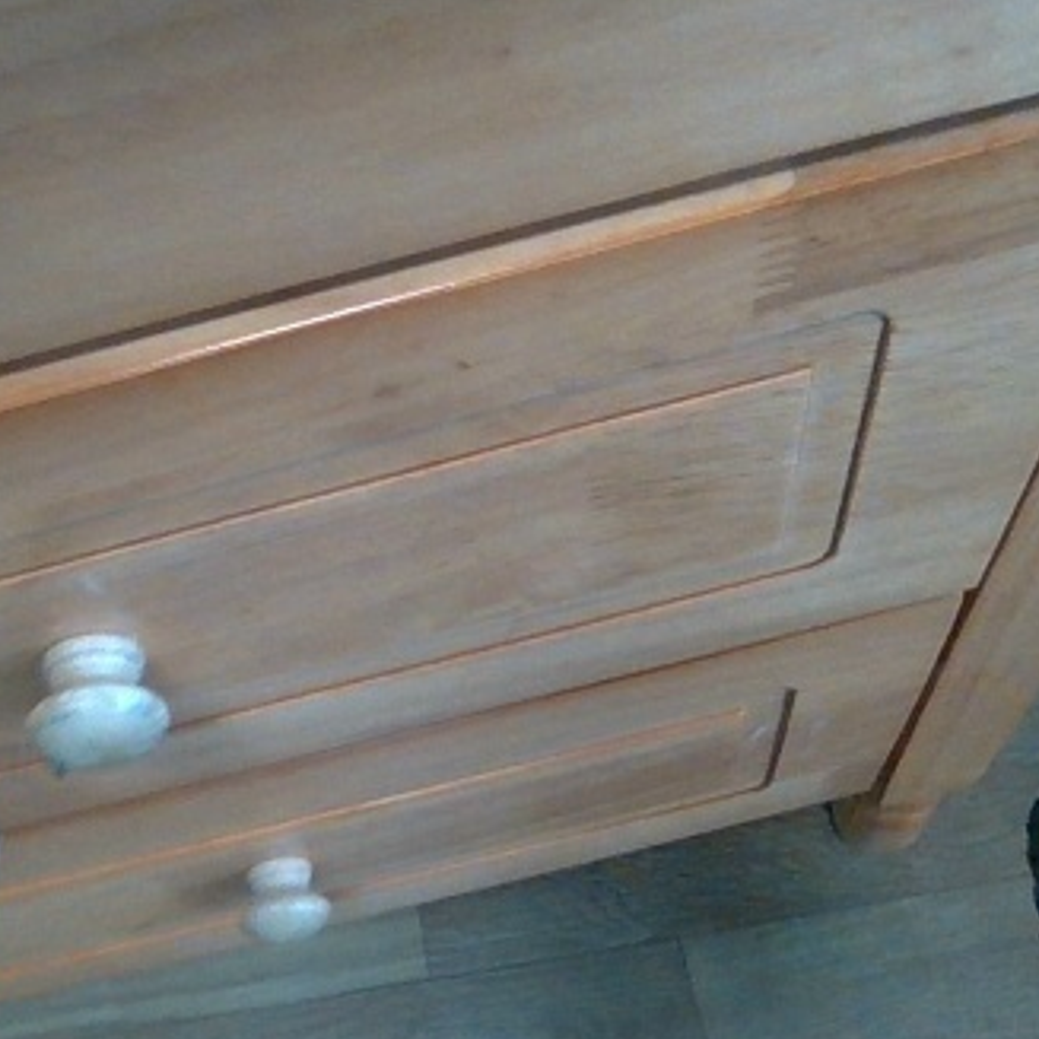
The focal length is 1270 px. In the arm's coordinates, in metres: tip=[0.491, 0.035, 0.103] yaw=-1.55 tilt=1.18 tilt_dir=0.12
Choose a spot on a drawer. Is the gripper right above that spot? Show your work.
Drawer: at (411, 535)
Going straight down, the gripper lands: below the image
Gap right in the image ≈ -0.021 m
Gap up in the image ≈ 0.086 m
Image right, in the arm's axes = (cos(yaw), sin(yaw)) = (cos(-1.55), sin(-1.55)) = (0.021, -1.000)
Image up, in the arm's axes = (-sin(yaw), cos(yaw)) = (1.000, 0.021)
Move = gap right * image right + gap up * image up = -0.021 * (0.021, -1.000) + 0.086 * (1.000, 0.021) = (0.086, 0.023) m
New position = tip + move = (0.491, 0.035) + (0.086, 0.023) = (0.577, 0.058) m
Distance to move = sqrt(0.086^2 + 0.023^2) = 0.089 m
Lined up (within 0.02 m)? 0.089 >= 0.02, so no
